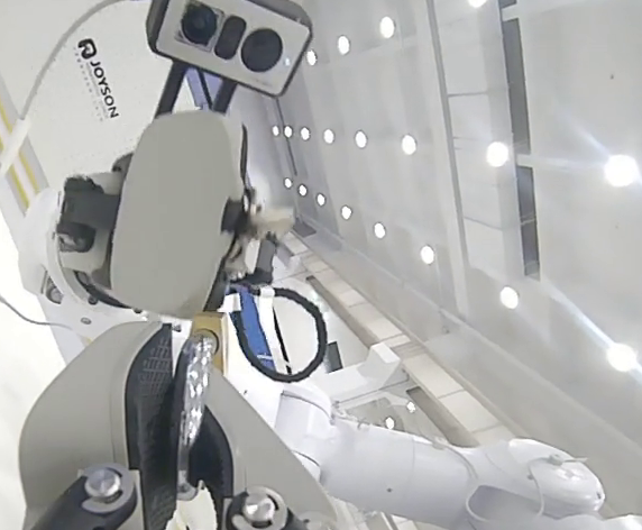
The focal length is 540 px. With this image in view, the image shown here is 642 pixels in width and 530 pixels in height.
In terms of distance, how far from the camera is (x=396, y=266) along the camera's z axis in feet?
25.261

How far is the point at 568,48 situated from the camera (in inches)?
204.24

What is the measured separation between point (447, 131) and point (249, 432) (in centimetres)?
652.1

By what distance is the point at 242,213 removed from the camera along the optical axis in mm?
151

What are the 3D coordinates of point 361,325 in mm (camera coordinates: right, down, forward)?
(541, 794, 7407)

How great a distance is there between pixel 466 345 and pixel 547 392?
3.397 ft

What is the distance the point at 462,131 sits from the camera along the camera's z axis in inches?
245.87

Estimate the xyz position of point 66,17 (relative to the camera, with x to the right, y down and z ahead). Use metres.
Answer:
(-1.266, -1.262, 2.734)

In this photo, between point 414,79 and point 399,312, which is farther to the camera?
point 399,312

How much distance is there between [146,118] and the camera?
2.966m

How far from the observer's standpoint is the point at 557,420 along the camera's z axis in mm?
6138

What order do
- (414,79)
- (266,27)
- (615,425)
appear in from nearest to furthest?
(266,27), (615,425), (414,79)

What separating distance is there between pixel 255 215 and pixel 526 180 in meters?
6.187

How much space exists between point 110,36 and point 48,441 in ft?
10.318

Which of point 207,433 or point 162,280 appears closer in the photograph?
point 207,433

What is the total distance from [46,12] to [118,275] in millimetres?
3133

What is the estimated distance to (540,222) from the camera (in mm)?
5919

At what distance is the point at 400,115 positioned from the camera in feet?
22.663

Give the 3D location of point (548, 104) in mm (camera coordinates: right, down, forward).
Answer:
(1922, -1344, 5473)

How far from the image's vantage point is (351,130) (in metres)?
7.618

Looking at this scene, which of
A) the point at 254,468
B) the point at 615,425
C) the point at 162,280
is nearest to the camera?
the point at 254,468

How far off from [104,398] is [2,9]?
128.34 inches

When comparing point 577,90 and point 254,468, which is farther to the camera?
point 577,90
